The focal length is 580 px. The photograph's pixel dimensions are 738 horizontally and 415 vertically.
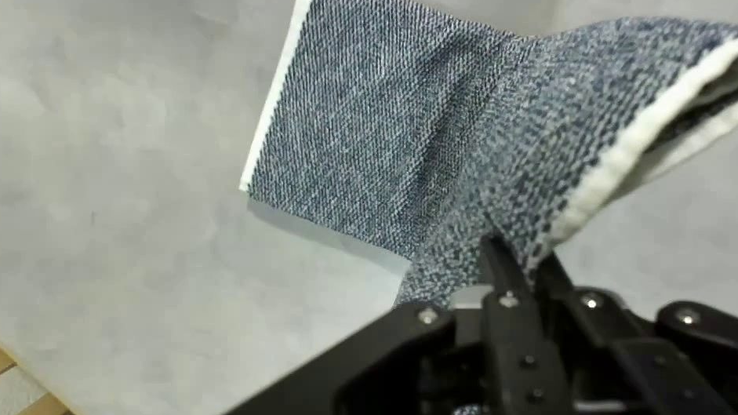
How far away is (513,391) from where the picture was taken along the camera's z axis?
3.48 inches

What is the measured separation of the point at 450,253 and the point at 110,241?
0.406 m

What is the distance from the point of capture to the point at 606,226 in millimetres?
421

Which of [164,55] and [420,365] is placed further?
[164,55]

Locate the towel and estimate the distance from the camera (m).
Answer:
(384,109), 0.397 m

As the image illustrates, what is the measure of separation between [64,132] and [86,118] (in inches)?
0.92

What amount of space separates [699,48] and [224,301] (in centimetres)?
42.9

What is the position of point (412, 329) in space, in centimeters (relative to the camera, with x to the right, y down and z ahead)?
(0.9, 2.4, 11.4)

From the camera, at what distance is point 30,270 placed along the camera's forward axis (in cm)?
52.0

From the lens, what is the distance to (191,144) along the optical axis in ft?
1.543

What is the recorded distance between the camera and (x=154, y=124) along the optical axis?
0.473m

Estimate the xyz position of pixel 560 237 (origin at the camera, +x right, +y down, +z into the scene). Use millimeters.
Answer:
(49, 8, 144)

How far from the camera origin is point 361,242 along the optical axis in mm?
457

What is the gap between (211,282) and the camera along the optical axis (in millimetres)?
491

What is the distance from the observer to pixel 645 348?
0.322ft

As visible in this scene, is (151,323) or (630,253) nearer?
(630,253)

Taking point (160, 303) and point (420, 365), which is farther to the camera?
point (160, 303)

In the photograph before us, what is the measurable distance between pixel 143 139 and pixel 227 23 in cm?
11.7
